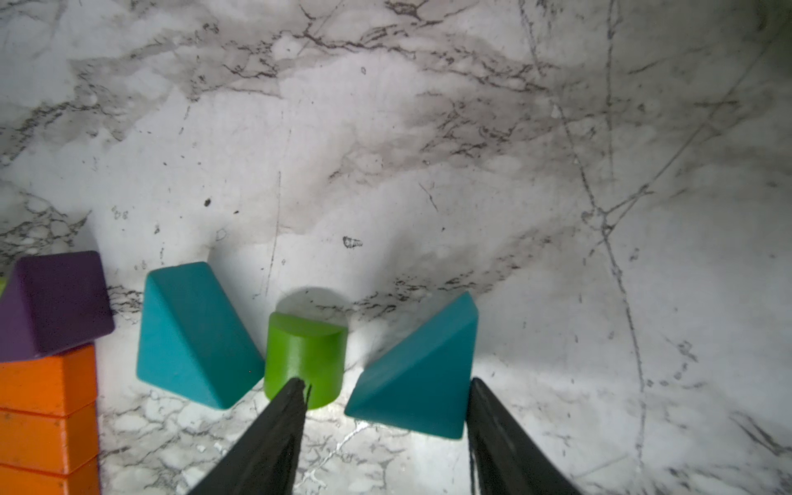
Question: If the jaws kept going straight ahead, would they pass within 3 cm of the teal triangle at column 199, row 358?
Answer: No

